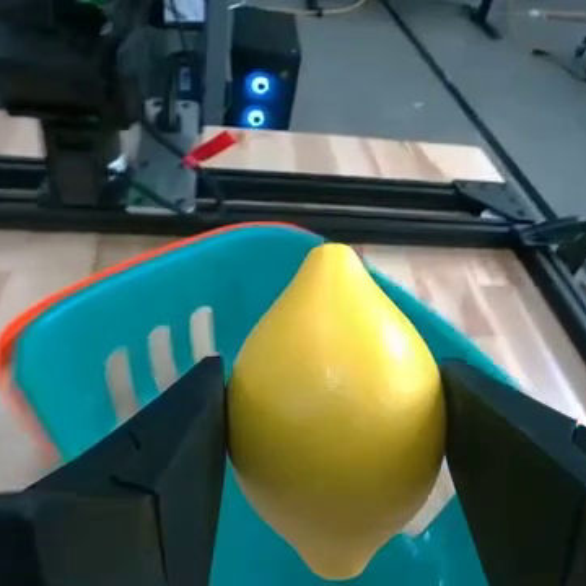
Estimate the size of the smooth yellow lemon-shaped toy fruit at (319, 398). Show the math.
Physical size ≈ 4.3 cm
Edges: (252, 331), (422, 500)
Size in pixels = √((422 − 252)² + (500 − 331)²) = 240 px
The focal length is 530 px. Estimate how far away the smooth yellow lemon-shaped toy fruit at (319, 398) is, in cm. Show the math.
Distance from the camera = focal length × physical size ÷ size in pixels = 530 × 4.3 ÷ 240 = 9.5 cm
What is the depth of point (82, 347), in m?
0.247
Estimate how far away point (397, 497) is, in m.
0.090
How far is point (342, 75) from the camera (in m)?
3.037
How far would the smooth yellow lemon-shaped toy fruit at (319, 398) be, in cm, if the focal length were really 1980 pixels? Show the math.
Distance from the camera = focal length × physical size ÷ size in pixels = 1980 × 4.3 ÷ 240 = 35.5 cm
